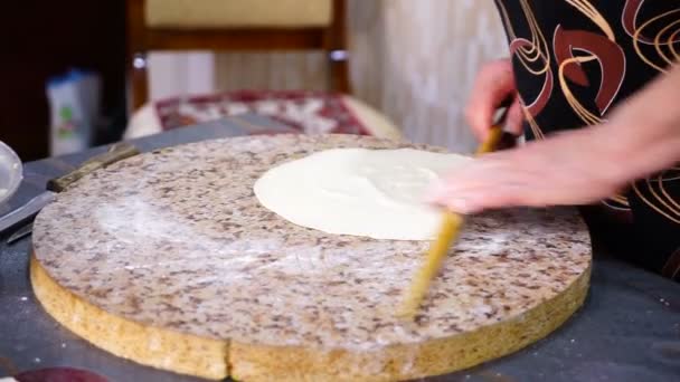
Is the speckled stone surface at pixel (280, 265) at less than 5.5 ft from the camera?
Yes.
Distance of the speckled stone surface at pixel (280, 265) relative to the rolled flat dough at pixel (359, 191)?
Around 0.7 ft.
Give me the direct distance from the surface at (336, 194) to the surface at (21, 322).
Around 1.2 ft.
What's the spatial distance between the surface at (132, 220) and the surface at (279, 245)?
Around 0.5 ft.
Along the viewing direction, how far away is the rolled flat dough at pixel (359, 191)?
Around 4.8 ft.
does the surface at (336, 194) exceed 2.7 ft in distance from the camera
Yes.
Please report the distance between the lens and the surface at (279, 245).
Around 4.3 ft.
